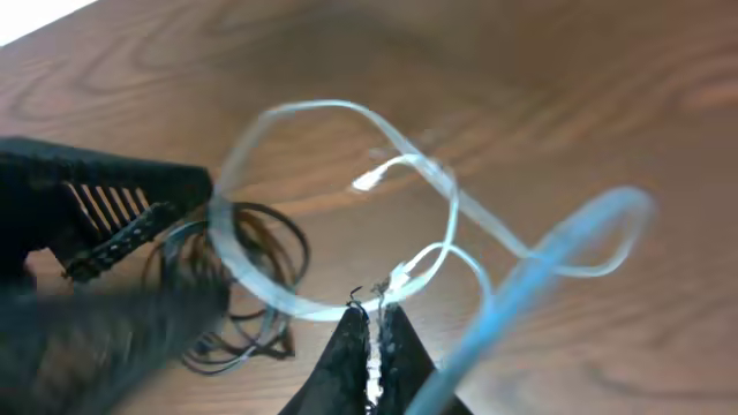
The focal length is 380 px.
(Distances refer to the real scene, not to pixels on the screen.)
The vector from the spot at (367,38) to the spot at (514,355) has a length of 33.5 cm.
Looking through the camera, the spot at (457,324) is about 34.1 cm away.
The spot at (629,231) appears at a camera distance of 31.2 cm.
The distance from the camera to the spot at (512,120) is 34.2 cm.
